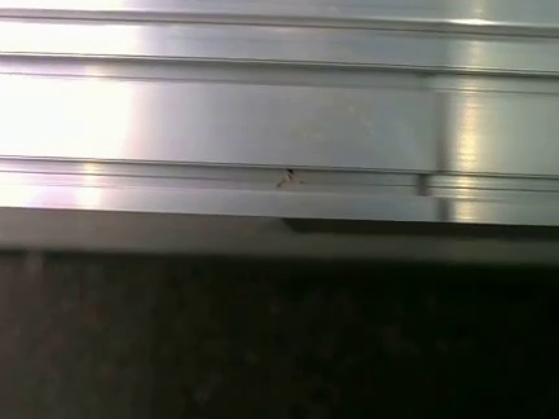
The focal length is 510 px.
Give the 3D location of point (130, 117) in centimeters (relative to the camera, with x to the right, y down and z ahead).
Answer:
(-5.9, -3.7, 20.3)

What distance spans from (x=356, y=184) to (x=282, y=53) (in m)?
0.06

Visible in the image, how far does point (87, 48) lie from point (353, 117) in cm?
10.8

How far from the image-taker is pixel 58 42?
0.20 metres

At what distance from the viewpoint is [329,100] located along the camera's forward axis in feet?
0.66

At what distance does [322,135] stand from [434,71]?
5.1 centimetres

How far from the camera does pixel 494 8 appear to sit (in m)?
0.20

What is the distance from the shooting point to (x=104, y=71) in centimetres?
20.1

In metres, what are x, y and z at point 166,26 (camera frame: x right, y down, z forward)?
(-0.044, -0.072, 0.198)

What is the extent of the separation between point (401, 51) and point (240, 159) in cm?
7.7

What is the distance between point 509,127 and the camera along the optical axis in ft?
0.66

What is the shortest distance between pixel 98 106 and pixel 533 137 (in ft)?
0.57

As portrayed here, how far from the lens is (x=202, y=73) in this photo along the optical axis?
0.20 meters

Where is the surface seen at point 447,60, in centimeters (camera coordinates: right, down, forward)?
(6.6, -5.9, 19.8)

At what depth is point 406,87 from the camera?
20.2 centimetres

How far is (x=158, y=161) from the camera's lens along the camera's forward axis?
0.20 meters

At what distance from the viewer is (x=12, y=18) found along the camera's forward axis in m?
0.20
